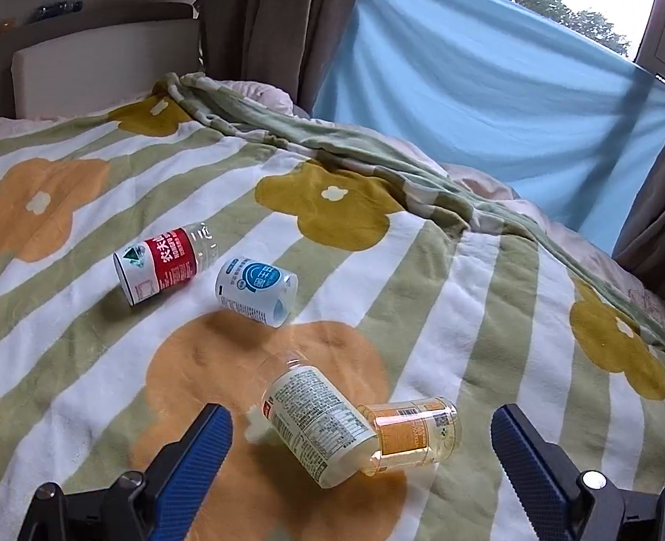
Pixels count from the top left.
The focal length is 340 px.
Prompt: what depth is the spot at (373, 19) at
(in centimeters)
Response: 88.2

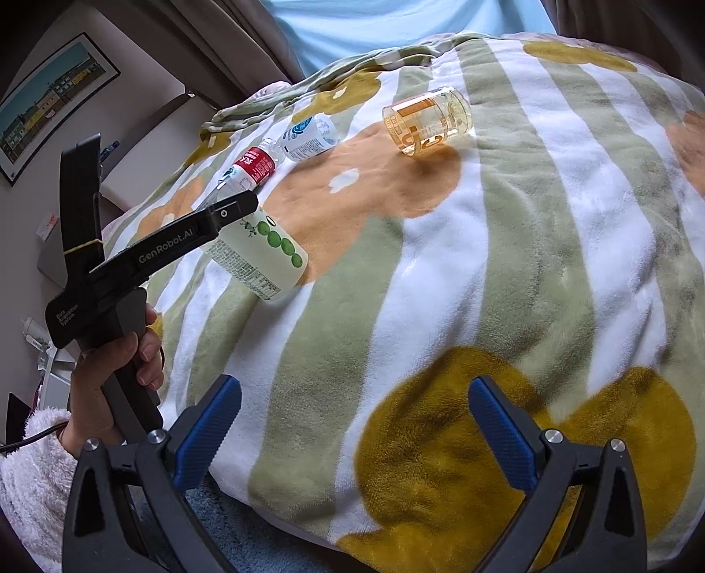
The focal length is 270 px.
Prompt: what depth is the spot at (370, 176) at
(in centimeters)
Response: 27.5

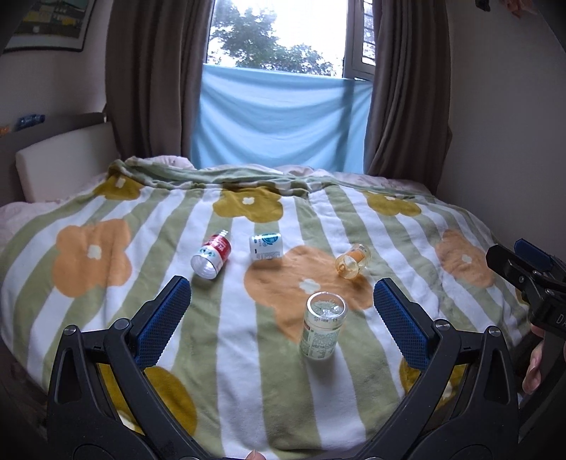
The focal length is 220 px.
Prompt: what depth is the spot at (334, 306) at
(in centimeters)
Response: 30.7

